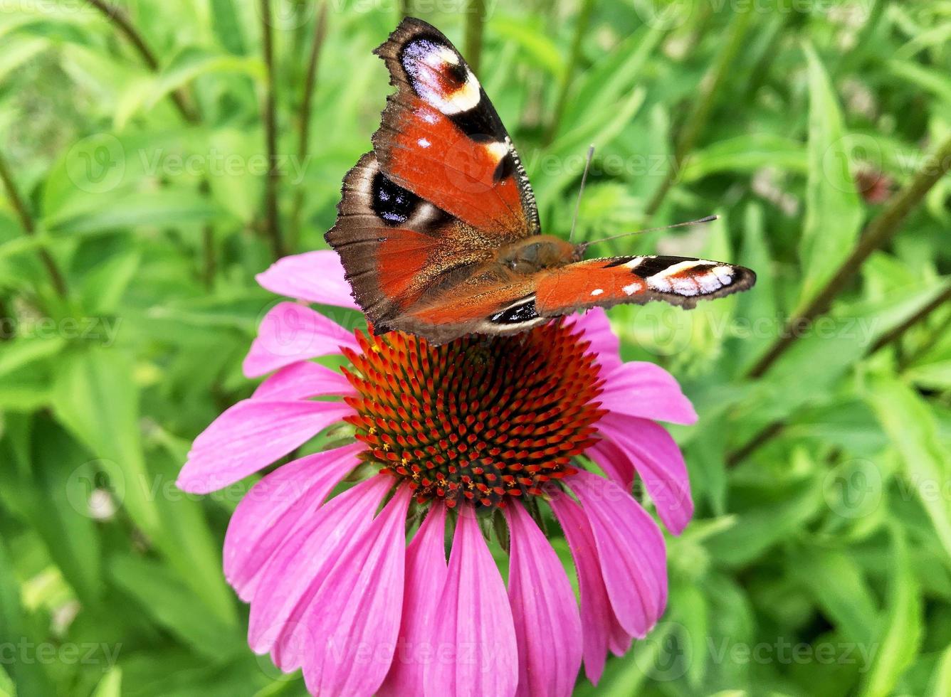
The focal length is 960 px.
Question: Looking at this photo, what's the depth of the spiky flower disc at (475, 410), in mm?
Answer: Approx. 133 millimeters

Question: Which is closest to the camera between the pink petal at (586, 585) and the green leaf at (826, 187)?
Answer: The pink petal

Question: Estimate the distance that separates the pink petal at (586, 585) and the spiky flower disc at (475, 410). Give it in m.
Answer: Approx. 0.028 meters

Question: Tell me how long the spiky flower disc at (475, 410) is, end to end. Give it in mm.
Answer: Approx. 36 millimeters

